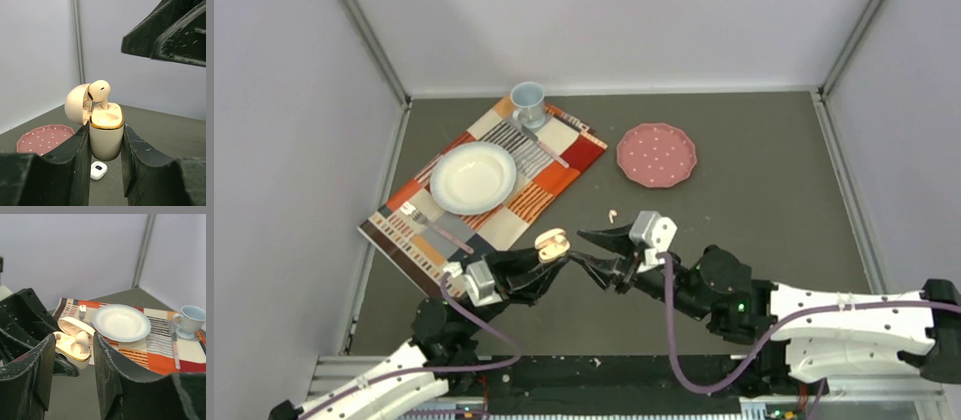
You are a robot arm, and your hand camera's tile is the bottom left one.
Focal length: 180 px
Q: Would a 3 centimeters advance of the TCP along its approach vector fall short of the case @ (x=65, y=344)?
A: no
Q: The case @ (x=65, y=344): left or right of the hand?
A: left
